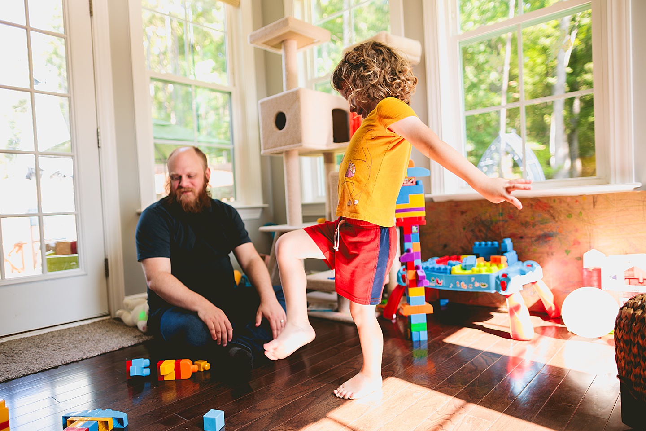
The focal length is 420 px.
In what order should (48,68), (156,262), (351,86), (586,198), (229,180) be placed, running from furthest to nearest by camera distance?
(229,180) → (48,68) → (586,198) → (156,262) → (351,86)

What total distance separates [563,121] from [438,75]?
73 cm

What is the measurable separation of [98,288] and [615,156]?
9.40 feet

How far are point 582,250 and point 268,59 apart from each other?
2718 millimetres

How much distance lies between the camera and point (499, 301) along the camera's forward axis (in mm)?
2291

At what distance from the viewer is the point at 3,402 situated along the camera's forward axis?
3.58 ft

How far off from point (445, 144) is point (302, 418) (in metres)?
0.84

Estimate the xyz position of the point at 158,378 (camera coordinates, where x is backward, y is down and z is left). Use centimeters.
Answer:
(-152, 59, 59)

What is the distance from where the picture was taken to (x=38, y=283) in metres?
2.32

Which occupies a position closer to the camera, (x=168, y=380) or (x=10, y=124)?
(x=168, y=380)

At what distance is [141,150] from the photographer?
8.98 ft

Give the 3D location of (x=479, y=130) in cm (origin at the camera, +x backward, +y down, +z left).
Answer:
(-251, -50, -93)

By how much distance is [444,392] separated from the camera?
1.30m

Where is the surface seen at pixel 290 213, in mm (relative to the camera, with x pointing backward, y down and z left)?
(-2621, -13, 205)

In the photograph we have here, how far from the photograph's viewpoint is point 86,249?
2500 millimetres

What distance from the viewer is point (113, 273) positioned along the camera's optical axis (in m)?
2.58

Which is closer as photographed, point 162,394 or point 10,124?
point 162,394

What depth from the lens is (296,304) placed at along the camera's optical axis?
4.14 ft

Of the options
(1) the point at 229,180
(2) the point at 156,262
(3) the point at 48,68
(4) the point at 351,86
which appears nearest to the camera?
(4) the point at 351,86

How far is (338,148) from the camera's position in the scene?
99.7 inches

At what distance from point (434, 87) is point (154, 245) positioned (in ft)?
5.89

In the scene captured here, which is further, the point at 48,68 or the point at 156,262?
the point at 48,68

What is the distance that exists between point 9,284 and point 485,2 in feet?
10.1
